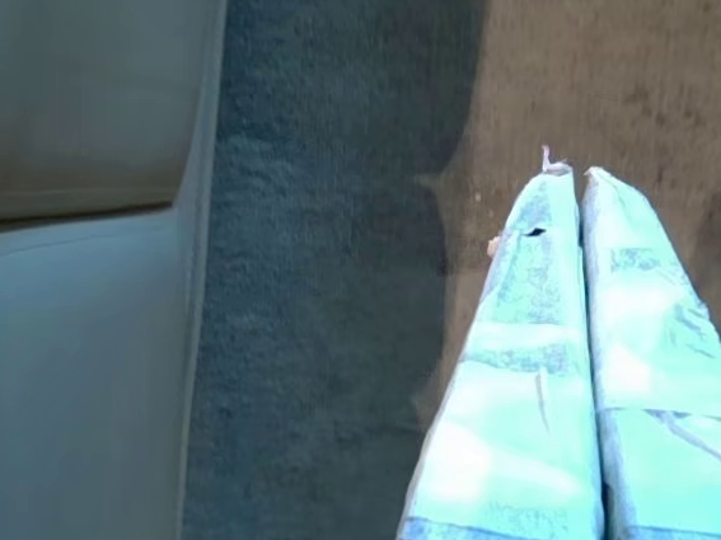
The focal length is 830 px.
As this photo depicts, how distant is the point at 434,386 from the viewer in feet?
1.970

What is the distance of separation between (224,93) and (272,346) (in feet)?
0.598

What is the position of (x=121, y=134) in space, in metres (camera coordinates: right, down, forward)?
(-0.091, -0.053, 0.340)

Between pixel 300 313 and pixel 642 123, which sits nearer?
pixel 642 123

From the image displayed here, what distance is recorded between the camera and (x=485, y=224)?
22.70 inches

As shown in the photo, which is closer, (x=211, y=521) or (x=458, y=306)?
(x=458, y=306)

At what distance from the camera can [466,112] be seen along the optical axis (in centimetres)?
56.8

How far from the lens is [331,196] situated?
0.594 meters

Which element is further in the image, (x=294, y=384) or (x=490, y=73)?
(x=294, y=384)

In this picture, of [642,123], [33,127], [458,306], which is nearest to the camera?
[33,127]

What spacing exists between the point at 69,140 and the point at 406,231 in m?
0.312

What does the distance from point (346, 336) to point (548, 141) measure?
19.9 centimetres

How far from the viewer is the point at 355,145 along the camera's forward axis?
0.586 m

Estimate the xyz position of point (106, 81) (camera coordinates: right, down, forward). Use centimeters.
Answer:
(-9.0, -6.8, 31.4)

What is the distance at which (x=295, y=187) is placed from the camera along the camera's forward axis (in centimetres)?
59.8

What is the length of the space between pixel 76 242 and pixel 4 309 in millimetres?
52

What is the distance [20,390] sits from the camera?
29.7 cm

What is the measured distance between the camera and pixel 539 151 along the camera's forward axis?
1.843 feet

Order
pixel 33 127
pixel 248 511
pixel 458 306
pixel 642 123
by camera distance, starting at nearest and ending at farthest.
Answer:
1. pixel 33 127
2. pixel 642 123
3. pixel 458 306
4. pixel 248 511

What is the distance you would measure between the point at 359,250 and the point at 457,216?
0.074 meters

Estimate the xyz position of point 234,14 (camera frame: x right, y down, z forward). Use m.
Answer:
(-0.085, -0.179, 0.592)

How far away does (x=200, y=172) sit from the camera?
0.454 metres

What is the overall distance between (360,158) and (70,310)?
296mm
